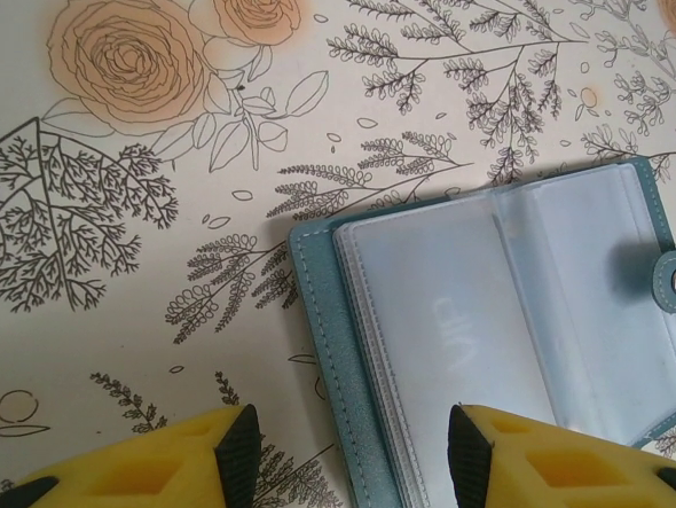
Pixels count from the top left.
Comparing how far point (76, 408) and point (405, 6) are from the camera, the farther is point (405, 6).
Comparing how far point (612, 202) and point (463, 229) are from the camera, the farther is point (612, 202).
Comparing how far point (575, 243) and point (95, 87) are from the camera, the farther is point (575, 243).
In this image, the depth of point (2, 409) is roughly 9.8 centimetres.
A straight line from point (76, 408) to point (405, 6) would be 15.9 centimetres long.
The segment joining point (2, 409) and point (463, 229) has a length of 12.5 centimetres.
In the real scene, point (95, 87) and point (612, 202) are separated by 17.4 centimetres, point to point.
